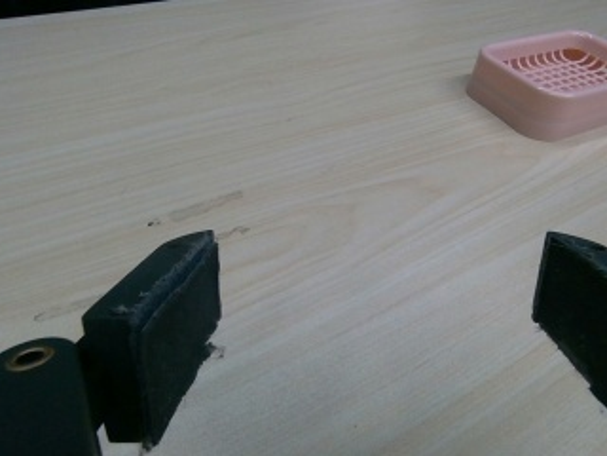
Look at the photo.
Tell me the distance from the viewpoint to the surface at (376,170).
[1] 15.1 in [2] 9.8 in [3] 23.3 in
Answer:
[2]
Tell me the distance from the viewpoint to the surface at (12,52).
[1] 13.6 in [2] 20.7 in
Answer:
[1]
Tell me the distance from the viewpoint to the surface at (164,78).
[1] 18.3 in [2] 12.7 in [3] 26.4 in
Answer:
[2]
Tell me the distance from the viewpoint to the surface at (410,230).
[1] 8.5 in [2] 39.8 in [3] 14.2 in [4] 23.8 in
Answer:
[1]
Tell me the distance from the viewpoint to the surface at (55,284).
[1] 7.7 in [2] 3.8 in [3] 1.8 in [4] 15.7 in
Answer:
[1]
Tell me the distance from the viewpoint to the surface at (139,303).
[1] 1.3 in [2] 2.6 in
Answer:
[2]
